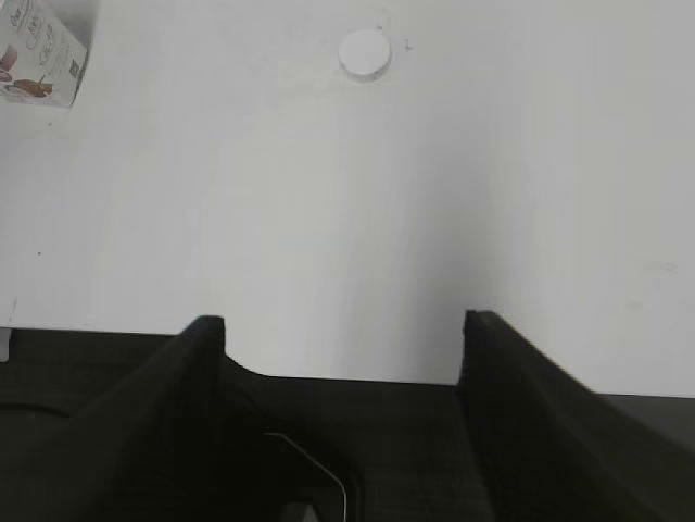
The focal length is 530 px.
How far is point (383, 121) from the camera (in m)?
0.40
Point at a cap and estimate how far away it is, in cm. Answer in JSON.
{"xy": [363, 54], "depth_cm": 41.3}
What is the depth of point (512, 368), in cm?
9.2
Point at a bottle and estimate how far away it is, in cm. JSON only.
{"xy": [38, 54], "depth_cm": 36.9}
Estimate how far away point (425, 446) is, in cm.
38.1
